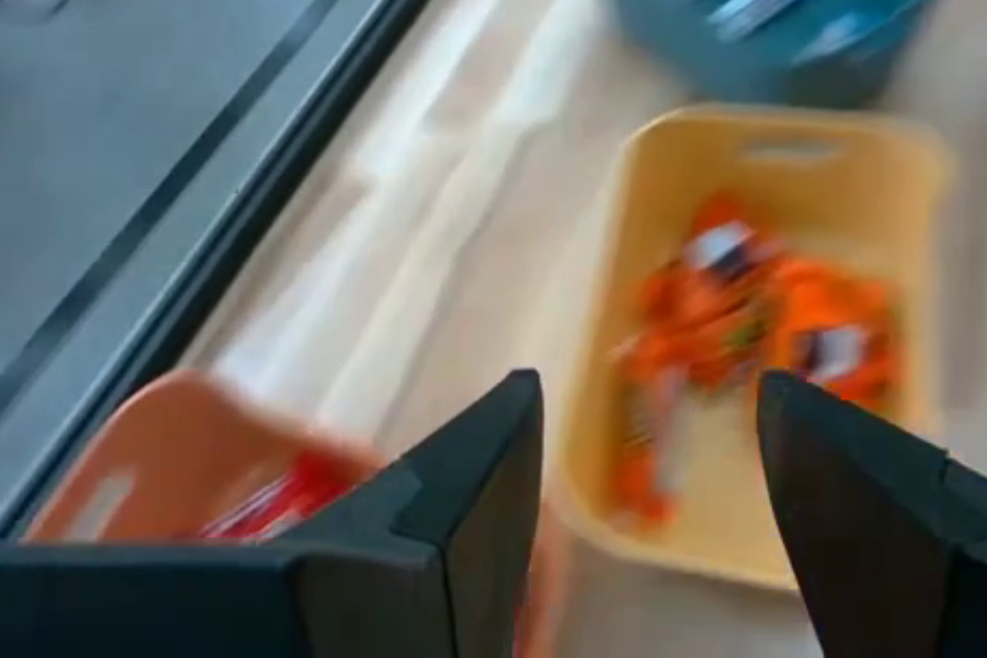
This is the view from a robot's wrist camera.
Relative to the jaws, the side-to-side position of the orange bin at 173,497 is 0.200 m left.
The camera's distance to the orange bin at 173,497 comes out to 0.314 m.
In the camera picture, the jaws need to travel toward the orange bin at 173,497 by going down.
